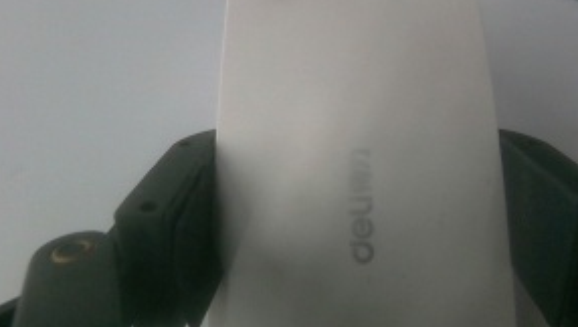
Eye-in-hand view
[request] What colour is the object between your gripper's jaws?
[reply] The object is white.
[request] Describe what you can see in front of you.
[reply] My two dark gripper jaws are on either side of a pale, block-like object with the word "deli" printed on it in grey. Behind it is a plain, light grey surface, and the picture is dim and a little blurry.
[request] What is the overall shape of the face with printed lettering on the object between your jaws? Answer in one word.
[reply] Rectangular
[request] Can you tell how far the spot at pixel [354, 142] is from the camera? A rough figure will do.
[reply] approximately 4 in
